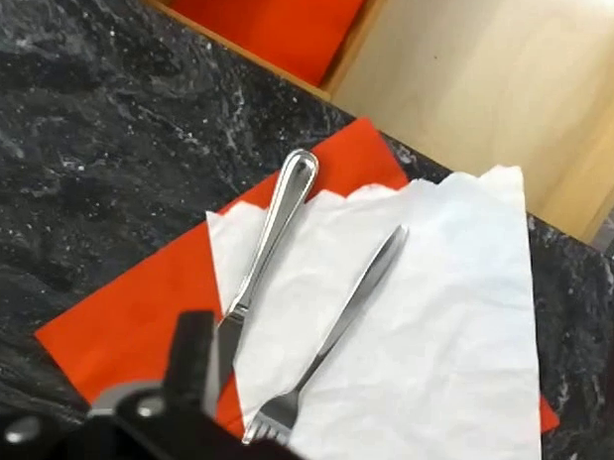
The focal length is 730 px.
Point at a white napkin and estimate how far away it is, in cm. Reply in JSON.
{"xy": [418, 423], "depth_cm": 48.2}
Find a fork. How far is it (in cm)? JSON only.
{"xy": [277, 415], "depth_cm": 47.5}
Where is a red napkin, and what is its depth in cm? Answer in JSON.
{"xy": [104, 341], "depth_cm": 46.9}
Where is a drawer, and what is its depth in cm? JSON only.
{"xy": [546, 17], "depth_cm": 56.8}
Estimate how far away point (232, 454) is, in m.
0.096
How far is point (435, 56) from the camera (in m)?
0.575
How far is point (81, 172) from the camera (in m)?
0.444
